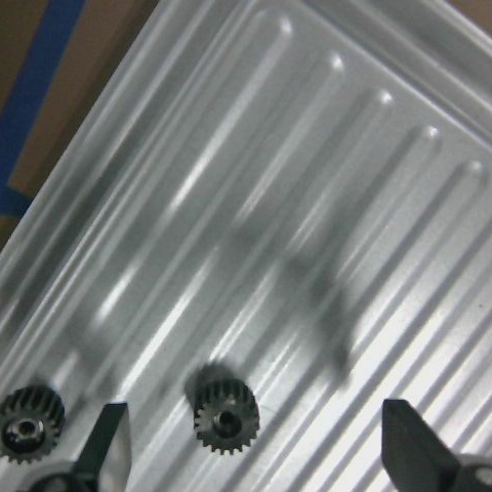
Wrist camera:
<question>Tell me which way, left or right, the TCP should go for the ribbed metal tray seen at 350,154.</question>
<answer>right</answer>
